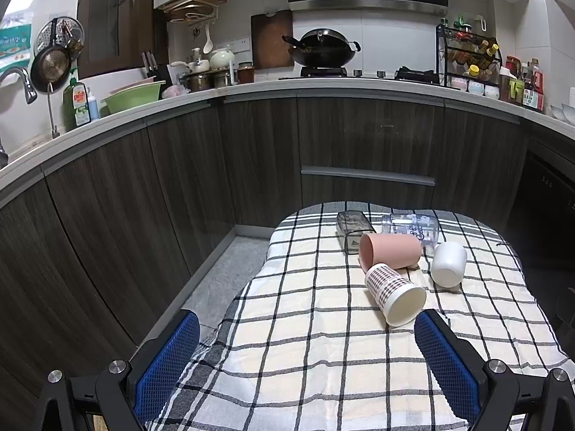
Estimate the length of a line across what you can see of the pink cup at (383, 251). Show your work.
Real span ≈ 12.3 cm
Endpoints: (358, 254), (422, 247)
Span in the image = √((422 − 358)² + (254 − 247)²) = 64 px
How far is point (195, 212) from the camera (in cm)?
102.9
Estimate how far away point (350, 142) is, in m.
1.006
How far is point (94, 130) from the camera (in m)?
0.473
